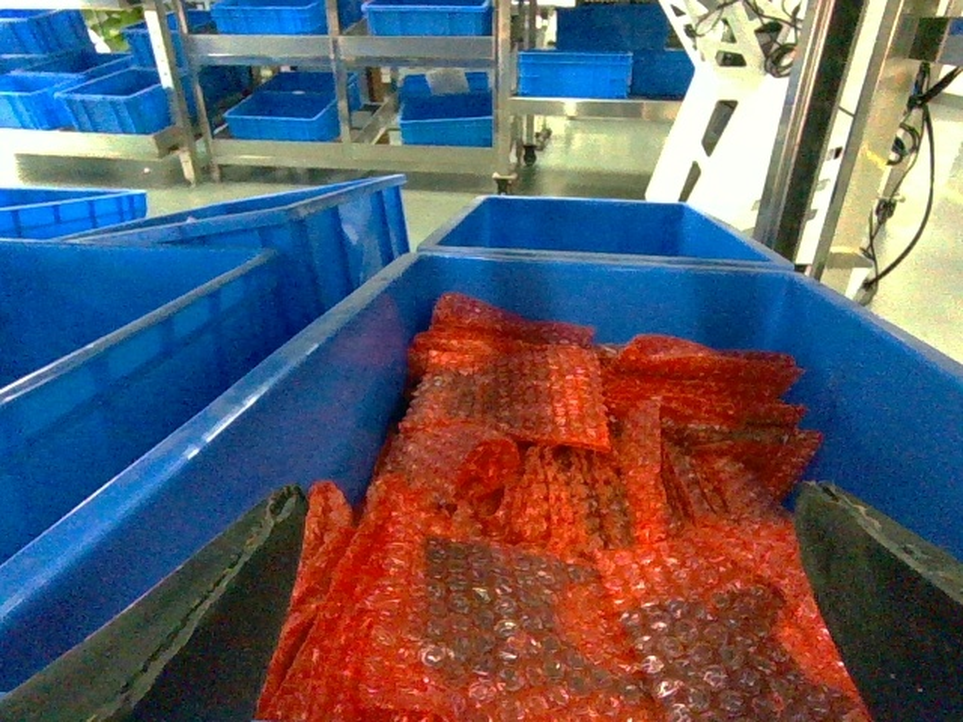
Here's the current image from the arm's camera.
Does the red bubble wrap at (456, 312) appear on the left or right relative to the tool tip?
left
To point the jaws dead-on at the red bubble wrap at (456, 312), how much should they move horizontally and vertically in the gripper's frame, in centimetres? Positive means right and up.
(-4.5, -14.7)
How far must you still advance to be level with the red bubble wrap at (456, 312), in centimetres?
40.4
